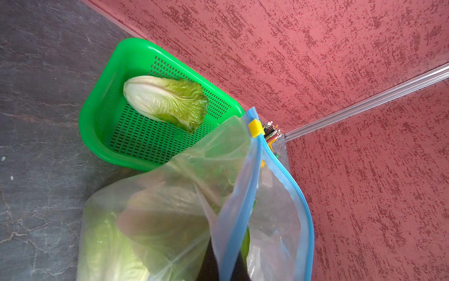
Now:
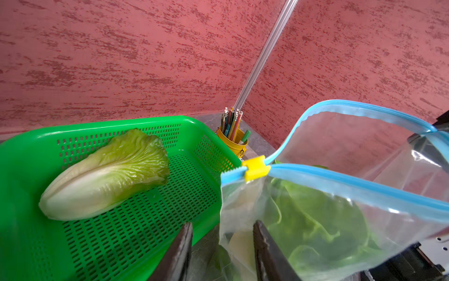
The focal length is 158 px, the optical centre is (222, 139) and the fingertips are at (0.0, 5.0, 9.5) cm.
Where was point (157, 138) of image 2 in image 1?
[207, 101]
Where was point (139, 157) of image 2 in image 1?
[187, 102]
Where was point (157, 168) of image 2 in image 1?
[192, 118]
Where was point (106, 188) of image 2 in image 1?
[158, 103]
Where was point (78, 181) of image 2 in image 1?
[148, 86]
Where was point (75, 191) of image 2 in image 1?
[143, 91]
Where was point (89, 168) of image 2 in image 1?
[158, 84]
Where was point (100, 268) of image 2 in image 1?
[125, 141]
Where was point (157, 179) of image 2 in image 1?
[187, 126]
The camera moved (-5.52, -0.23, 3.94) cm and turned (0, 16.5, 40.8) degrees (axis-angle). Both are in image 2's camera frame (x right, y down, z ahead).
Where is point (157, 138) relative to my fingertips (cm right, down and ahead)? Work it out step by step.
Same point in image 1: (207, 101)
Lens distortion: small, but non-square pixels can throw off triangulation
Estimated depth ≈ 31.5 cm
Right of the camera = (x - centre x) * depth / focal length = (157 - 222) * 31.5 / 158 = -13.0 cm
Down from the camera = (y - centre y) * depth / focal length = (138 - 139) * 31.5 / 158 = -0.2 cm
Offset = (right, down, depth) - fingertips = (-13.0, -0.2, 31.5) - (0.0, 5.0, 9.5) = (-13.0, -5.2, 22.0) cm
Between the fingers? no
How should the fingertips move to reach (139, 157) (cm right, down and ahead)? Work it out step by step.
Same point in image 1: (187, 102)
Lens distortion: small, but non-square pixels can throw off triangulation
Estimated depth ≈ 28.5 cm
Right of the camera ≈ -15.2 cm
Down from the camera ≈ 3.0 cm
Offset = (right, down, depth) - fingertips = (-15.2, 3.0, 28.5) - (0.0, 5.0, 9.5) = (-15.2, -2.0, 19.0) cm
Between the fingers? no
